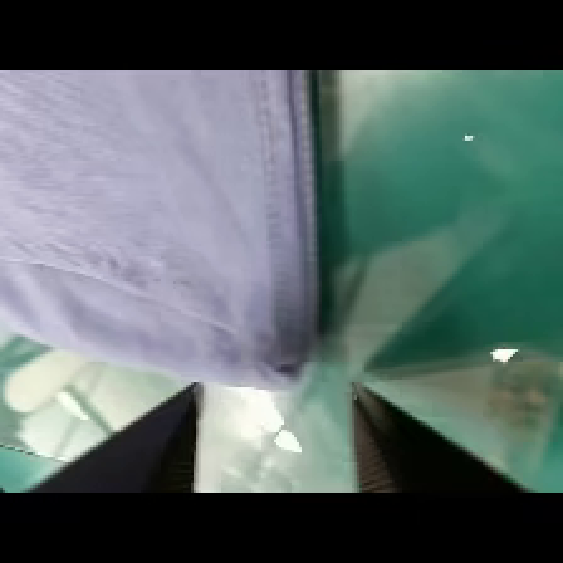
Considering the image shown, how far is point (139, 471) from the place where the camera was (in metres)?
0.112

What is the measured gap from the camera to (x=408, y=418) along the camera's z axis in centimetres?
14.1

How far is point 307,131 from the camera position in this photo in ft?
0.421

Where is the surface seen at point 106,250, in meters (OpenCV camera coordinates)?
(-0.043, -0.020, 0.180)

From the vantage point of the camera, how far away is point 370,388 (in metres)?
0.170

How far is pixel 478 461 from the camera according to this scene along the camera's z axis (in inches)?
4.69

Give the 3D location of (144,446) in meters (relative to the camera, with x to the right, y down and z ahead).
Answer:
(-0.021, 0.028, 0.123)

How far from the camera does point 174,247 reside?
0.556ft

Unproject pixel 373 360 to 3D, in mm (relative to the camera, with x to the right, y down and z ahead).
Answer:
(37, 14, 164)

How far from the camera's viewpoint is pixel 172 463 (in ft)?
0.428

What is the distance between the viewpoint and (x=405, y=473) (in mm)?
128

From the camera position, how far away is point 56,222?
18.4cm
